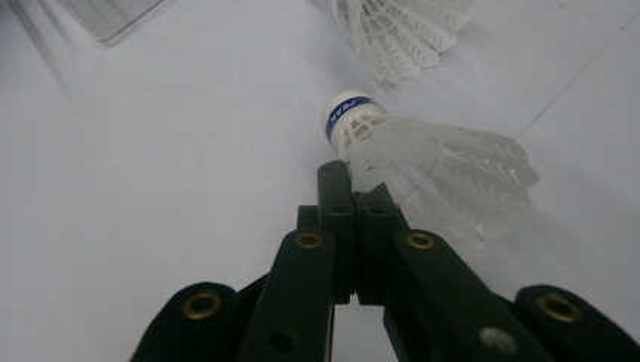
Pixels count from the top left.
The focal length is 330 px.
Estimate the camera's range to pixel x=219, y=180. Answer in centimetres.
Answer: The camera is separated from pixel x=219, y=180 by 17.2 centimetres.
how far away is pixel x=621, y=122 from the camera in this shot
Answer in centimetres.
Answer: The distance between the lens and pixel x=621, y=122 is 14.5 centimetres.
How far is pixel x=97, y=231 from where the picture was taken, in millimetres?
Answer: From the lens, pixel x=97, y=231 is about 175 millimetres away.
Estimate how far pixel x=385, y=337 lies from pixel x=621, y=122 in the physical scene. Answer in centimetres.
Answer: The vector from pixel x=621, y=122 to pixel x=385, y=337 has a length of 14.0 centimetres.
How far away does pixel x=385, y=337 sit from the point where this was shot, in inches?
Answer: From the viewpoint of this photo, pixel x=385, y=337 is 5.1 inches away.
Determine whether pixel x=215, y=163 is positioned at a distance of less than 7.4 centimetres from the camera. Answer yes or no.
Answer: No
